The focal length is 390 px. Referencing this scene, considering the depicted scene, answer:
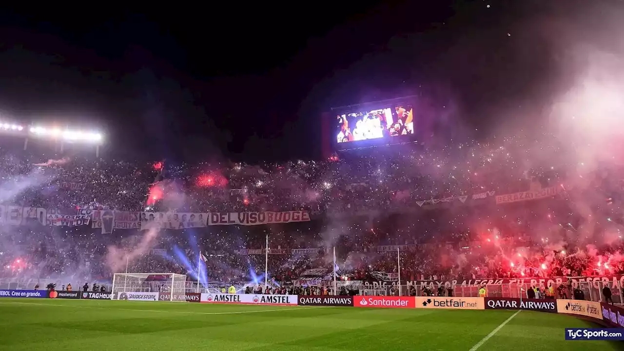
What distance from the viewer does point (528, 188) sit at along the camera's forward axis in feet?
113

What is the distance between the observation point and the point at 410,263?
37.3m

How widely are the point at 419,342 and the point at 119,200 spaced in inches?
1725

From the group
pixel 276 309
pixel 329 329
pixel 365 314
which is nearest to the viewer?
pixel 329 329

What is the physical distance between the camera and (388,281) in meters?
32.4

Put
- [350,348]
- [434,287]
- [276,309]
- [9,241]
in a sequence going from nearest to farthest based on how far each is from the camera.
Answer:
1. [350,348]
2. [276,309]
3. [434,287]
4. [9,241]

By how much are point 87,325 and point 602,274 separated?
3038 cm

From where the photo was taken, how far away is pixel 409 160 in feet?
155

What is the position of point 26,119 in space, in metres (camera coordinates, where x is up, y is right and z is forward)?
(6.25, -32.09, 43.59)

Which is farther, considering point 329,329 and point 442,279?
point 442,279

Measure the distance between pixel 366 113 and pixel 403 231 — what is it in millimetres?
13394

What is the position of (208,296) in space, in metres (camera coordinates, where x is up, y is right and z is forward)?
(-10.35, -8.83, 33.19)

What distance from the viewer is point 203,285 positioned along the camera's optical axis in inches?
1535

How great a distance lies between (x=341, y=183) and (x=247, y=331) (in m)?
36.7

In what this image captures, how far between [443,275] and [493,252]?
5005 millimetres

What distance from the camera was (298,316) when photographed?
18703mm

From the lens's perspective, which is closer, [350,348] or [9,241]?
[350,348]

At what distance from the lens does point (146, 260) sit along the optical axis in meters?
43.2

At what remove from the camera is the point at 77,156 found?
49.8 metres

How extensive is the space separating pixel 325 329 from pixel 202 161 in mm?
44926

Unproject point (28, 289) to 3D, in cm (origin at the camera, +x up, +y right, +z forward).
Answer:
(-1069, -2662, 3634)

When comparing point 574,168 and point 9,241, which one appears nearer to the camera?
point 574,168

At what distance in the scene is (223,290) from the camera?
36781mm
